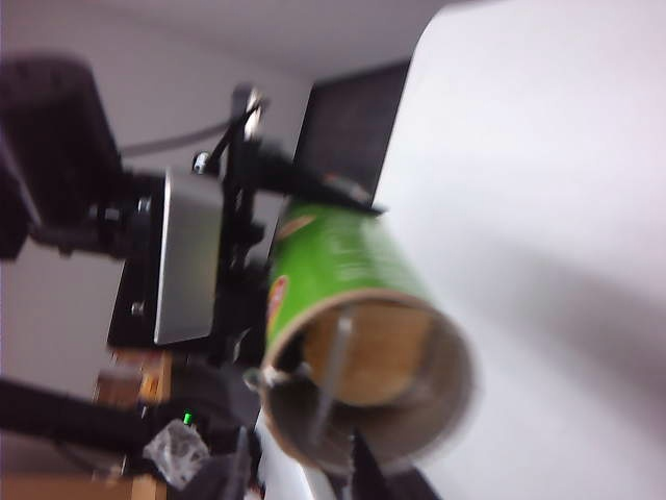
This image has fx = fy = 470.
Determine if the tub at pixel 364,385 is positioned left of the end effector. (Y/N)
N

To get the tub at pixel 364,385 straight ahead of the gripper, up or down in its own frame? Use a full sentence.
In gripper coordinates, pointing straight at the tub at pixel 364,385 requires the gripper to move down.

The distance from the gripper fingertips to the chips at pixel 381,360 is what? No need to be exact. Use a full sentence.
The separation between the fingertips and the chips at pixel 381,360 measures 3 in.

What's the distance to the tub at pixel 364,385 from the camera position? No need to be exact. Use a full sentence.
The tub at pixel 364,385 lies at roughly 7 in from the camera.

